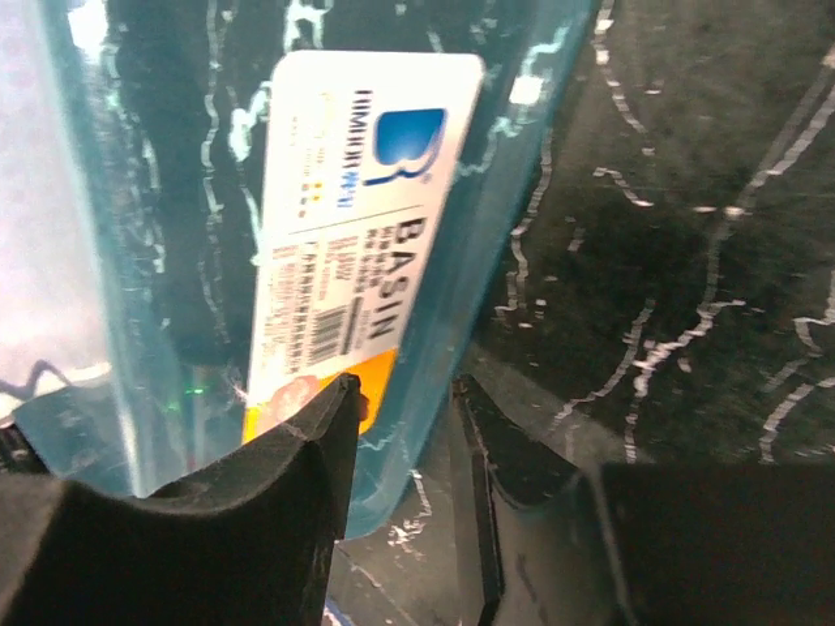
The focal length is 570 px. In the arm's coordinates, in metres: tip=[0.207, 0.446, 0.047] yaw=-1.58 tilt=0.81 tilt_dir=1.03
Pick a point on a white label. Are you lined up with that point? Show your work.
White label: at (365, 222)
Where the gripper would land if it went straight down: (467, 343)
Gap right in the image ≈ 0.000 m
Gap up in the image ≈ 0.047 m
Image right, in the arm's axes = (cos(yaw), sin(yaw)) = (cos(-1.58), sin(-1.58)) = (-0.009, -1.000)
Image up, in the arm's axes = (-sin(yaw), cos(yaw)) = (1.000, -0.009)
Move = gap right * image right + gap up * image up = 0.000 * (-0.009, -1.000) + 0.047 * (1.000, -0.009) = (0.047, 0.000) m
Goal = tip + move = (0.207, 0.446) + (0.047, 0.000) = (0.254, 0.446) m
Distance to move = sqrt(0.047^2 + 0.000^2) = 0.047 m
Lined up (within 0.02 m)? 0.047 >= 0.02, so no
